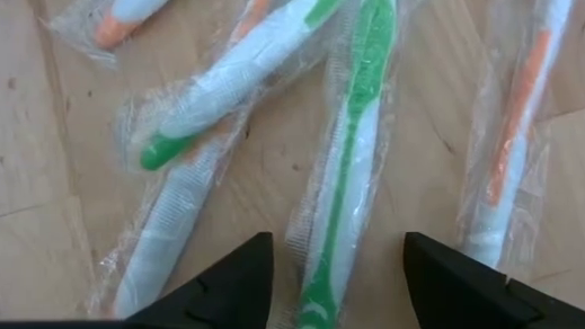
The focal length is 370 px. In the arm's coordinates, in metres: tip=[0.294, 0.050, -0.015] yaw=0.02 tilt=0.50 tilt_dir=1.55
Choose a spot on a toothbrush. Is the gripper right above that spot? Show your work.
Toothbrush: at (347, 192)
Where the gripper would land: (337, 246)
Error right in the picture ≈ 0.001 m
Error up in the picture ≈ 0.014 m
Picture right, in the arm's axes = (cos(yaw), sin(yaw)) = (cos(0.02), sin(0.02)) = (1.000, 0.020)
Picture up, in the arm's axes = (-sin(yaw), cos(yaw)) = (-0.020, 1.000)
Move = error right * picture right + error up * picture up = 0.001 * (1.000, 0.020) + 0.014 * (-0.020, 1.000) = (0.001, 0.014) m
Target = tip + move = (0.294, 0.050) + (0.001, 0.014) = (0.295, 0.064) m
Length of the move = sqrt(0.001^2 + 0.014^2) = 0.014 m
Lined up (within 0.02 m)? 0.014 < 0.02, so yes
